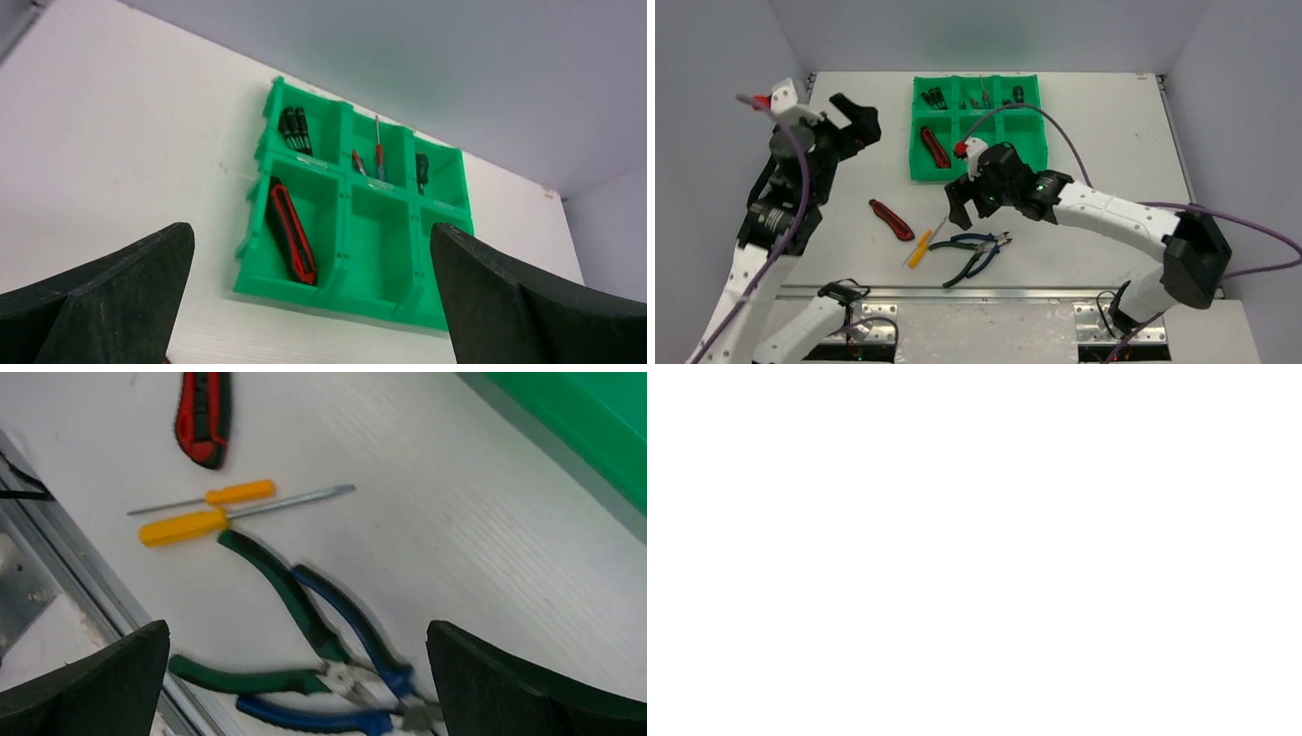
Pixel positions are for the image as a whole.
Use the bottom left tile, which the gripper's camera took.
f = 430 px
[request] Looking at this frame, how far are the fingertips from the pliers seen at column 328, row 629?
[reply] approx 14.5 cm
